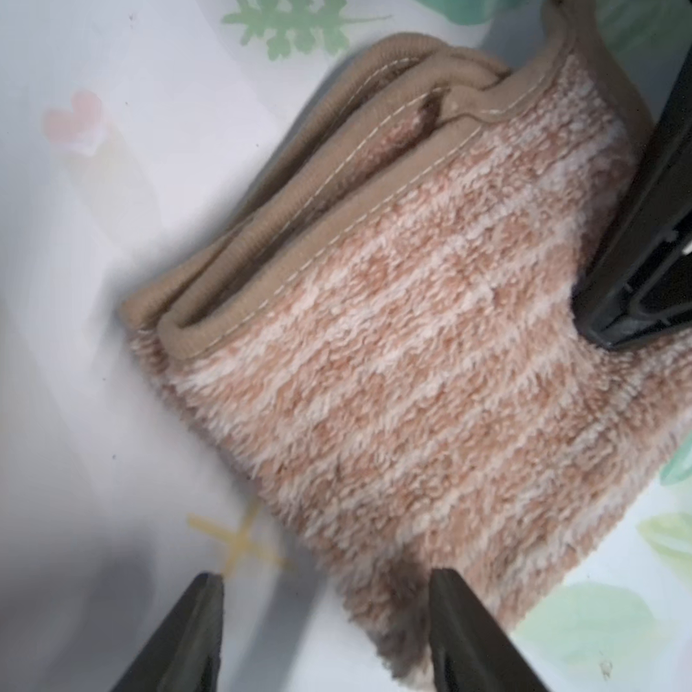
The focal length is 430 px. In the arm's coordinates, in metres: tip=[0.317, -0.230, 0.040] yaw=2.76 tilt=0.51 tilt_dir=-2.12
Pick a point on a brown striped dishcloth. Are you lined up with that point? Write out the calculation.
Brown striped dishcloth: pixel (363, 342)
Going straight down, the gripper lands at: (328, 549)
Error right in the image ~ 0.009 m
Error up in the image ~ 0.046 m
Image right, in the arm's axes = (cos(yaw), sin(yaw)) = (cos(2.76), sin(2.76)) = (-0.928, 0.372)
Image up, in the arm's axes = (-sin(yaw), cos(yaw)) = (-0.372, -0.928)
Move = error right * image right + error up * image up = 0.009 * (-0.928, 0.372) + 0.046 * (-0.372, -0.928) = (-0.025, -0.039) m
New position = tip + move = (0.317, -0.230) + (-0.025, -0.039) = (0.292, -0.269) m
Length of the move = sqrt((-0.025)**2 + (-0.039)**2) = 0.046 m
Lined up (within 0.02 m)? 0.046 >= 0.02, so no
